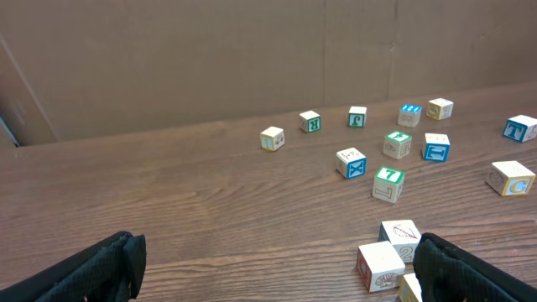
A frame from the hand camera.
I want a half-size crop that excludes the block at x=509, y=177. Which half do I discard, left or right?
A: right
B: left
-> A: right
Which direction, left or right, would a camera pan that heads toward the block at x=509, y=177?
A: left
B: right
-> B: right
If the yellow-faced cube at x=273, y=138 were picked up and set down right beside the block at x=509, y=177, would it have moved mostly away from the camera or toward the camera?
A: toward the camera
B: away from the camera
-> A: toward the camera
